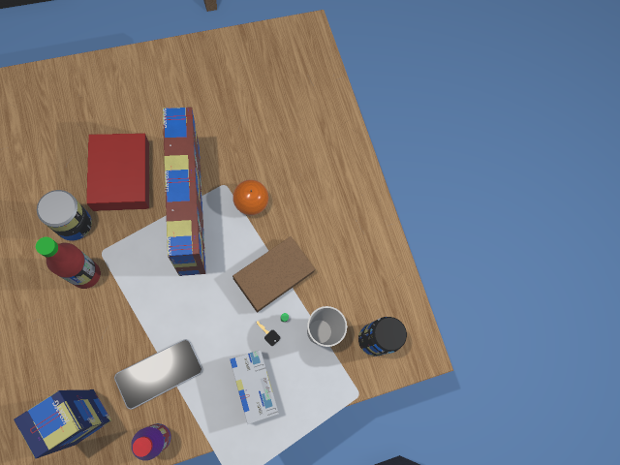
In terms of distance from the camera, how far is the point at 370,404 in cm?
182.3

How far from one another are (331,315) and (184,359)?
12.06 inches

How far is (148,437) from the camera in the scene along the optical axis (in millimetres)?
893

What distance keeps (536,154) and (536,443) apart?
1.116m

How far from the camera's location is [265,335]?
1.091 meters

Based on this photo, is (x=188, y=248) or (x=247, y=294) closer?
(x=188, y=248)

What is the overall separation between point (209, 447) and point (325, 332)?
1.041 feet

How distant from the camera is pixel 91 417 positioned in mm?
909

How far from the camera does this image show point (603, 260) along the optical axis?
2.082 meters

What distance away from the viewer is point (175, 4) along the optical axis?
2171mm

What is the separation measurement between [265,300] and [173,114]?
40.7cm

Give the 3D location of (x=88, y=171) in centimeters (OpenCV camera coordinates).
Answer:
(-45.7, -12.5, 109.5)

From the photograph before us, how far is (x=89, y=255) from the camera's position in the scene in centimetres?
109.8

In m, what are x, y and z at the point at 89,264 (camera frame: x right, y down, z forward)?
(-0.421, 0.062, 1.011)

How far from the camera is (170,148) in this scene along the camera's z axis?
99.3cm

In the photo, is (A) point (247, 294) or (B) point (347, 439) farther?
(B) point (347, 439)

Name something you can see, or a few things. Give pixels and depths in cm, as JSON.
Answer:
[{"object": "phone", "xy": [158, 374], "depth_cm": 104.1}, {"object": "box", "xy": [273, 274], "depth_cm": 109.5}]

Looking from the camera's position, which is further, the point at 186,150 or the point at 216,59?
the point at 216,59
